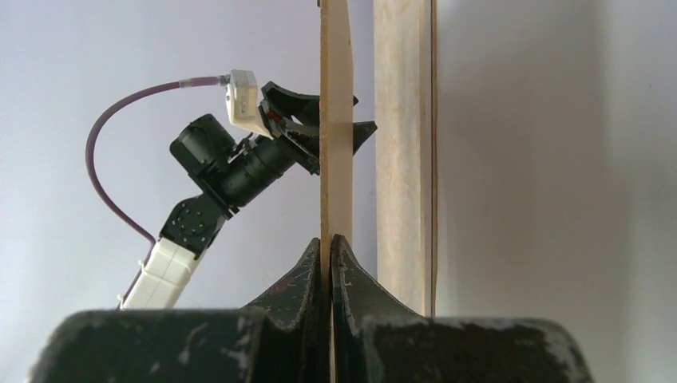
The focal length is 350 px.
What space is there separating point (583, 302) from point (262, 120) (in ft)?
1.126

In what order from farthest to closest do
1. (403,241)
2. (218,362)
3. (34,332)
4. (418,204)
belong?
(34,332) → (403,241) → (418,204) → (218,362)

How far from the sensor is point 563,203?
21.3 centimetres

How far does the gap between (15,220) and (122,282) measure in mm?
241

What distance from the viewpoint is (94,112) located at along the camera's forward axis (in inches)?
27.07

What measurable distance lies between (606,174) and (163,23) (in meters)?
0.770

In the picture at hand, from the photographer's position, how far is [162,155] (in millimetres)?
717

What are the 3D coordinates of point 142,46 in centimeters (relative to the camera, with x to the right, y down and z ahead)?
(-39.0, -29.3, 67.9)

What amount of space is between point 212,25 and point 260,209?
38.9 centimetres

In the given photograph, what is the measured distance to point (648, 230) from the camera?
6.34 inches

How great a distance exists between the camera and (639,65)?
161 mm

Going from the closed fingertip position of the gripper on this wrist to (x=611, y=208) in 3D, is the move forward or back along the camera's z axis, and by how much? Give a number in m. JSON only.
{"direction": "forward", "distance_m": 0.030}

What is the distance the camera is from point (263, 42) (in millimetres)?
705

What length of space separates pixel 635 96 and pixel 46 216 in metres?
0.930

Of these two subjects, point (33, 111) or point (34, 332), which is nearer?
point (33, 111)

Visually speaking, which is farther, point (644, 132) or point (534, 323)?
point (644, 132)

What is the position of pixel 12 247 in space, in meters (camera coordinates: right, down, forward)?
(-0.678, 0.112, 0.709)

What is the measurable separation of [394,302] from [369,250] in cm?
73.0

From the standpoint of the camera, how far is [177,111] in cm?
70.7

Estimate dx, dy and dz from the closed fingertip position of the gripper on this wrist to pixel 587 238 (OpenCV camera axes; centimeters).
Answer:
(14.7, 0.5, 4.7)

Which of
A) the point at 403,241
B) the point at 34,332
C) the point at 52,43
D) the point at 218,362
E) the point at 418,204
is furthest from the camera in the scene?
the point at 34,332

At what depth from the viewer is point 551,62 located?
217 mm

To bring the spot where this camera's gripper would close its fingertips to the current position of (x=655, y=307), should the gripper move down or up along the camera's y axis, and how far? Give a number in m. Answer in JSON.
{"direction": "down", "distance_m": 0.033}

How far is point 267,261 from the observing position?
2.562 feet

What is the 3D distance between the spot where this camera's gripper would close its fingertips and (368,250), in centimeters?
66.5

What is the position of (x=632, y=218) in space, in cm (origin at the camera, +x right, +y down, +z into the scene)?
(14.5, 1.2, 16.8)

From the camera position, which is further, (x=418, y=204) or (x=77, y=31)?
(x=77, y=31)
